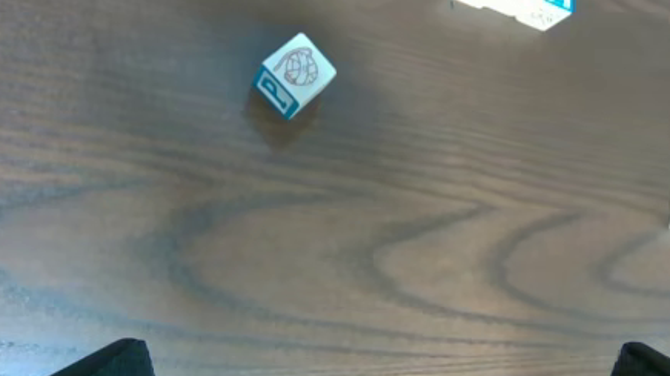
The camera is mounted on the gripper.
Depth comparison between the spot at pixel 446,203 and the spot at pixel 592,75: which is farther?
the spot at pixel 592,75
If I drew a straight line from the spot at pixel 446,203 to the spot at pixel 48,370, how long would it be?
23.3 centimetres
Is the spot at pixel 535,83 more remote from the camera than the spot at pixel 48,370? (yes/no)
yes
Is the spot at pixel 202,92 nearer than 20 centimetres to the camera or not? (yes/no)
no
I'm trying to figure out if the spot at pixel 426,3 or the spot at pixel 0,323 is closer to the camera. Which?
the spot at pixel 0,323
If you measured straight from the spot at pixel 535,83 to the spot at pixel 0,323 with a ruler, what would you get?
35.7 centimetres
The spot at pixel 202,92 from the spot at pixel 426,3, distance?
16.7 centimetres
